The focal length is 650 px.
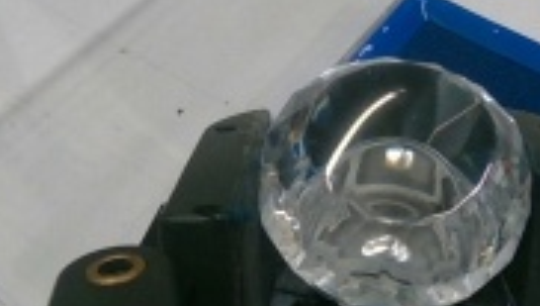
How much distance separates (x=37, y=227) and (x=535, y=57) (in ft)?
0.452

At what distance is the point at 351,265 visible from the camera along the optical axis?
0.081 metres

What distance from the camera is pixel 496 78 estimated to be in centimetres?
16.8

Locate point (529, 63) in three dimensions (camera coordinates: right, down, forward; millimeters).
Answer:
(71, -24, 171)

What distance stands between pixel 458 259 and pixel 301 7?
143mm

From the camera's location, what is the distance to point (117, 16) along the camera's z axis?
0.211 metres

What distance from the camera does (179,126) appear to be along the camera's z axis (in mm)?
184

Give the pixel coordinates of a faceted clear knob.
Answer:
[393, 191]

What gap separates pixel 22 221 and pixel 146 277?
106 mm

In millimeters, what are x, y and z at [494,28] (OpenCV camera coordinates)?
(63, -35, 176)

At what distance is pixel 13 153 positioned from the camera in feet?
0.599

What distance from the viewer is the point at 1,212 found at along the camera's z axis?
0.563 feet

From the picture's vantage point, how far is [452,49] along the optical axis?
0.573 feet

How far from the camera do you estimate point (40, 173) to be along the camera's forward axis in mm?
178

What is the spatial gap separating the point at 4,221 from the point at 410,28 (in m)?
0.118
